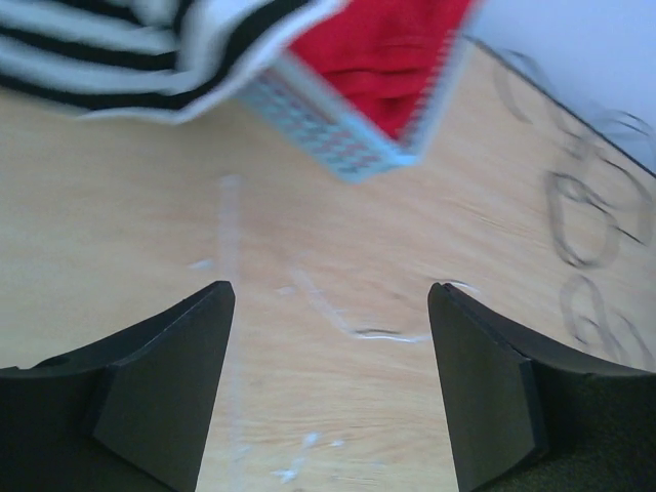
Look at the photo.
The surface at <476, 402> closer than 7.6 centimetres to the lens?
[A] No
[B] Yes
[A]
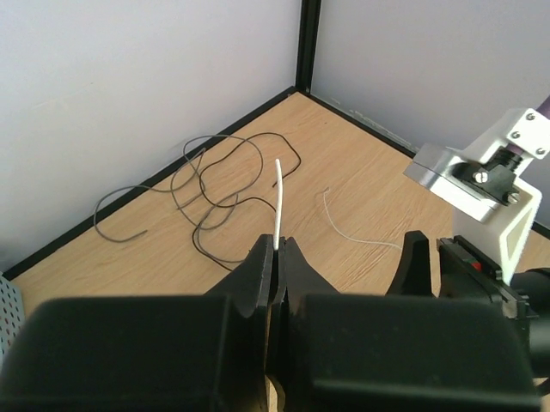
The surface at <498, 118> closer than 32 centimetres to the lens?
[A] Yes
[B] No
[B]
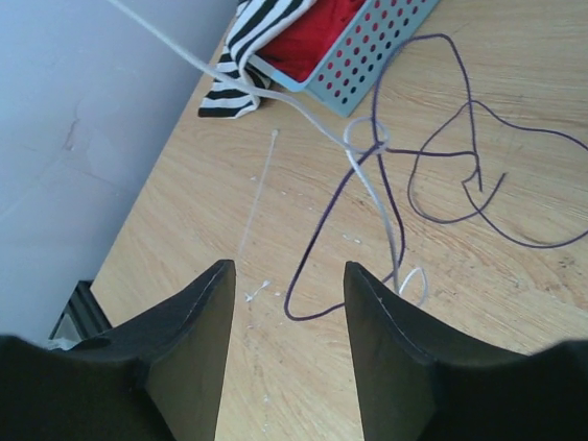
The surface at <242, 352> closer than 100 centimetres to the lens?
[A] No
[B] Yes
[B]
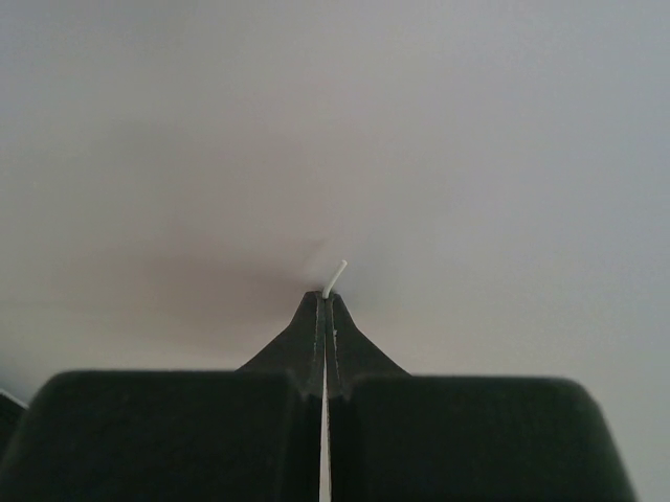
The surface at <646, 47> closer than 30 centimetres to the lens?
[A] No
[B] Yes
[B]
